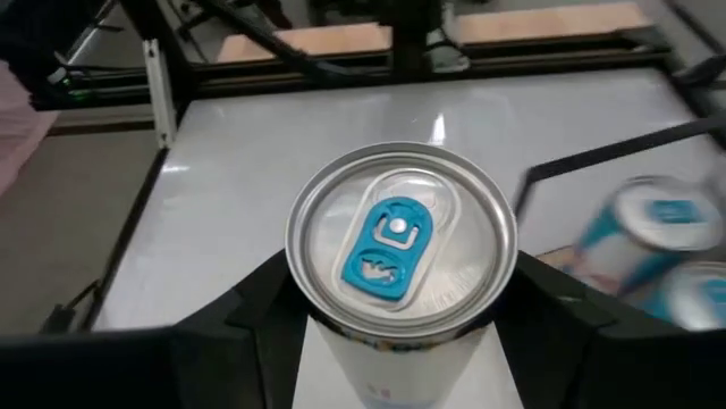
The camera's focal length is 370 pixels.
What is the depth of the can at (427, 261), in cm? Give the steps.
Physical span ≈ 4.8 cm
Opposite edges: (316, 321), (512, 216)
Span in pixels = sqrt((512 - 316)^2 + (321 - 216)^2) = 222 px
Distance = focal length * physical span / span in pixels = 370 * 4.8 / 222 = 8.0 cm
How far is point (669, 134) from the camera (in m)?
0.232
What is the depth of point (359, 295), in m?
0.073
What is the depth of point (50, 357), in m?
0.035
